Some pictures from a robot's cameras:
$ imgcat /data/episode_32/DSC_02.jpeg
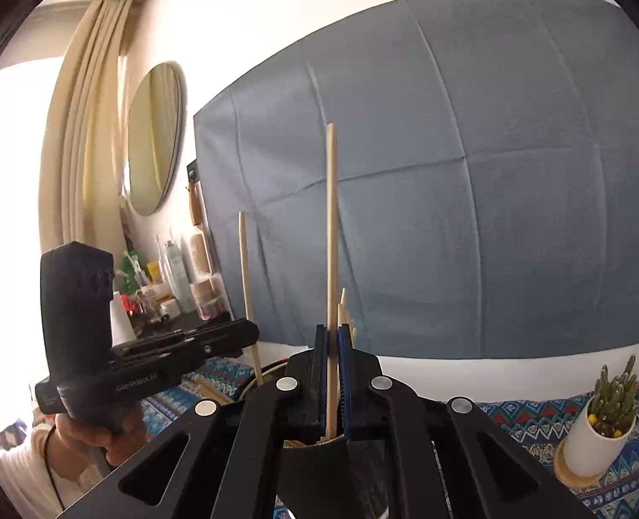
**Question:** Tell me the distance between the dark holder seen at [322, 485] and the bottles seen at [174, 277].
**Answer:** 738 millimetres

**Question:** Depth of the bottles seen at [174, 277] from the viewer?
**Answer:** 701 millimetres

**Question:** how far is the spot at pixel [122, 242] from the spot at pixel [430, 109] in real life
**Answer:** 1199 millimetres

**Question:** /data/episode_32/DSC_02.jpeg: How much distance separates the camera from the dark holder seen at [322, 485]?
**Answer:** 114 millimetres

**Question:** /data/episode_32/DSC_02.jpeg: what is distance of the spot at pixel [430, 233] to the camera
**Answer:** 336 millimetres

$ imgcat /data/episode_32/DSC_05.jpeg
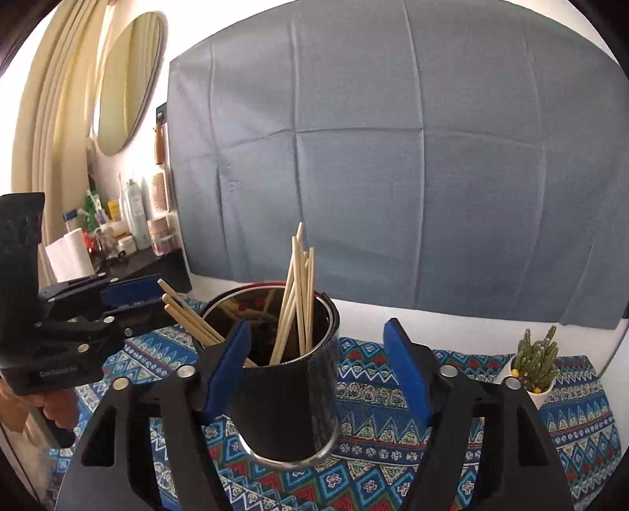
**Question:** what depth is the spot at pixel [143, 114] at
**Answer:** 501 millimetres

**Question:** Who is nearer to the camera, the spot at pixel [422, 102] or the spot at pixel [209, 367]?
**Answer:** The spot at pixel [209, 367]

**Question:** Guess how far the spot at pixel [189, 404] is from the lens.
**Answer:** 59 millimetres

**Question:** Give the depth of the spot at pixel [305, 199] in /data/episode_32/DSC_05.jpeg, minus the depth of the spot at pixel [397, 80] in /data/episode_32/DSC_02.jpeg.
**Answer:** 106 millimetres

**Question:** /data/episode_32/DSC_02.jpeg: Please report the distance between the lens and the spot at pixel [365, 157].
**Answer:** 362 millimetres

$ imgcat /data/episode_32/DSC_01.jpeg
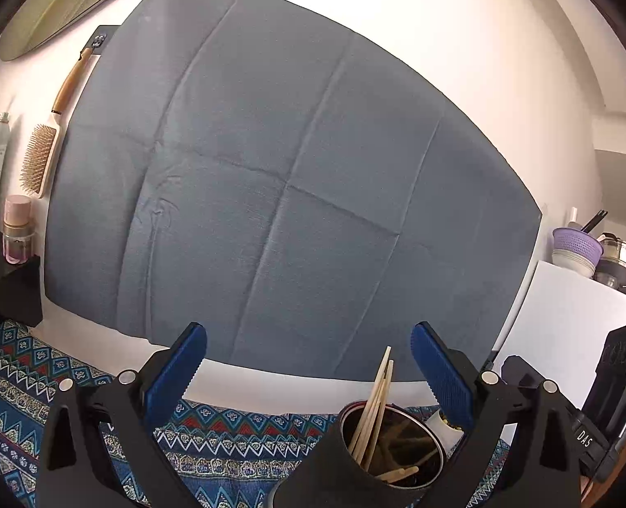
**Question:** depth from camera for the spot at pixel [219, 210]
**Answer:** 319 millimetres

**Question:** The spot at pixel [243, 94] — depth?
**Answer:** 286 millimetres

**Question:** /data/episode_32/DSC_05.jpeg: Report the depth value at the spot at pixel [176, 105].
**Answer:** 447 millimetres

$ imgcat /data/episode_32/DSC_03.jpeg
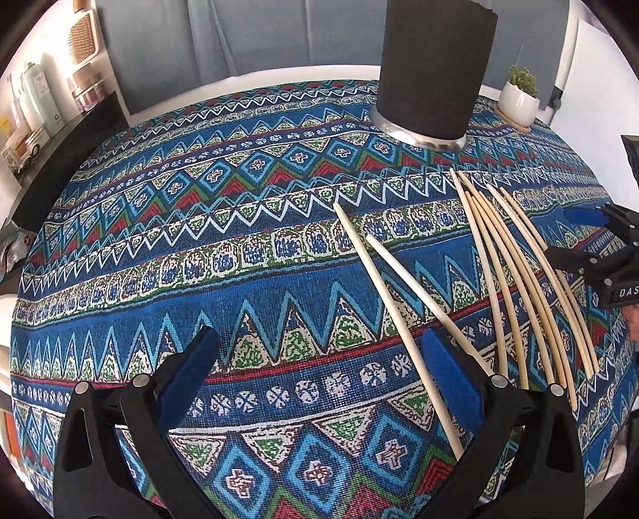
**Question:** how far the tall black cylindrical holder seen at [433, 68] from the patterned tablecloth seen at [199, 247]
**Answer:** 229 millimetres

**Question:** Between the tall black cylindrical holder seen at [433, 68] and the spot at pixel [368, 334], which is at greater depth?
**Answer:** The tall black cylindrical holder seen at [433, 68]

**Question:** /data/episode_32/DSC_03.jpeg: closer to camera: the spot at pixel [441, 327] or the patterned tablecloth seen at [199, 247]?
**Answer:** The spot at pixel [441, 327]

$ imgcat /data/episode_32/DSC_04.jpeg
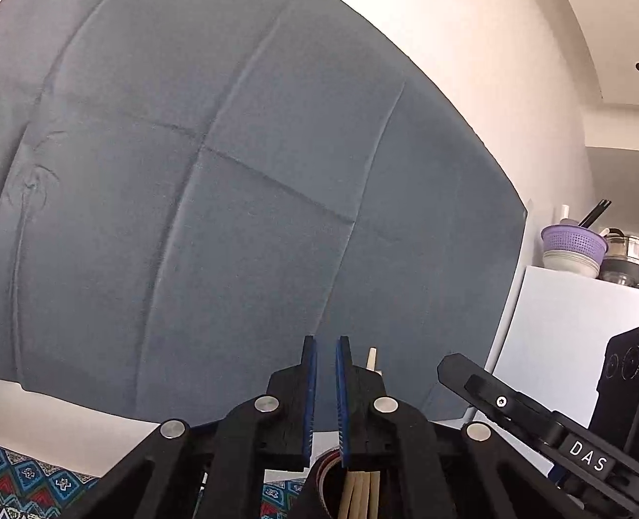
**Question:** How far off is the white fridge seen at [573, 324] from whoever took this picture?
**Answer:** 585 millimetres

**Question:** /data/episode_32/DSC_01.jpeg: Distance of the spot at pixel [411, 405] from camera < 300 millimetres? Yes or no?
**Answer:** No

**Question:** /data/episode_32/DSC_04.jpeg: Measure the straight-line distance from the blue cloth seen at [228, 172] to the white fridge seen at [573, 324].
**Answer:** 861 millimetres

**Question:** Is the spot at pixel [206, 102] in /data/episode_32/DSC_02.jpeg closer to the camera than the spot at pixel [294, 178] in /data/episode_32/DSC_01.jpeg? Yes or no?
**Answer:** No

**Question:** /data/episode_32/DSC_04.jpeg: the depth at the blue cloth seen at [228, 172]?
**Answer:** 287 millimetres

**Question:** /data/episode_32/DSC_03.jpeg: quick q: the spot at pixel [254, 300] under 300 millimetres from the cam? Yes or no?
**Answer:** Yes

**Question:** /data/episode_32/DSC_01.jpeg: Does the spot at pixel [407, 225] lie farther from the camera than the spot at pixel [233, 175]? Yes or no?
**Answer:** Yes

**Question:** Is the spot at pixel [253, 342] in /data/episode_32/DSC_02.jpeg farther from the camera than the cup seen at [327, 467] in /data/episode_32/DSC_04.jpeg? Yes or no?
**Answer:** Yes

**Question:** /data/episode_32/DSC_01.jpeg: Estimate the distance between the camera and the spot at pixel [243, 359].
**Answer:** 390 millimetres

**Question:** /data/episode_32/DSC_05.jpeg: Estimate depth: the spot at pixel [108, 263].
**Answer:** 530 millimetres

